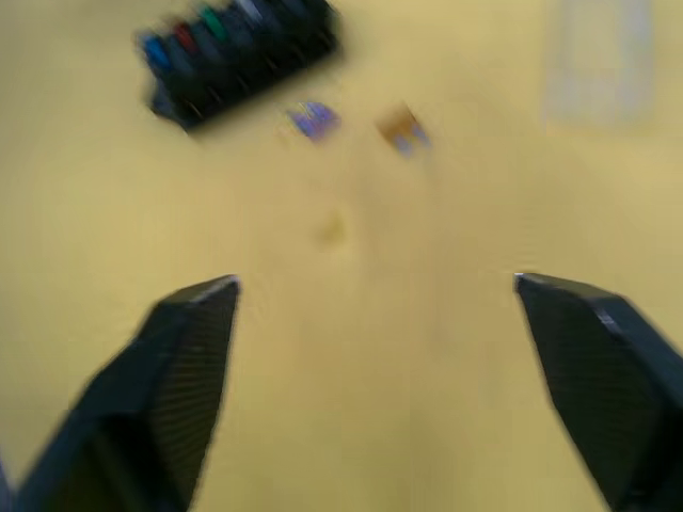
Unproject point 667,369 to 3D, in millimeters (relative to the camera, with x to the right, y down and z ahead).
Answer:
(47, 17, 61)

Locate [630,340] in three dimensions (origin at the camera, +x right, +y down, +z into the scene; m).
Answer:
(0.045, 0.013, 0.065)

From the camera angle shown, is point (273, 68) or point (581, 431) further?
point (273, 68)

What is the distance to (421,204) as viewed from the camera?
18.9 cm

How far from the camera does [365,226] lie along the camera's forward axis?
0.188 metres

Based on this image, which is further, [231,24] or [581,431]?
[231,24]

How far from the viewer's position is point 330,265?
0.183 meters

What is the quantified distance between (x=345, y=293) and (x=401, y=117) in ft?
0.304

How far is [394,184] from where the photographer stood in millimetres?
194

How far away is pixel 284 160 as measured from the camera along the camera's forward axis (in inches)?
8.01

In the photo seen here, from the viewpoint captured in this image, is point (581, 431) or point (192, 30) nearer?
point (581, 431)

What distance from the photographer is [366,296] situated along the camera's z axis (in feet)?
0.572

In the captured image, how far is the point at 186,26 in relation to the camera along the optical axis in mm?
194

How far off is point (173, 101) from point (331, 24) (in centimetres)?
8.4

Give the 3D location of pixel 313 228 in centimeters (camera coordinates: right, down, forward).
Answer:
(-1.3, -1.2, 19.0)

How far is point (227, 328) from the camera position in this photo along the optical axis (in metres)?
0.097

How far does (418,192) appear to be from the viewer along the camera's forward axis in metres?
0.191

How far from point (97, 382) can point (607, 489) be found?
84 millimetres
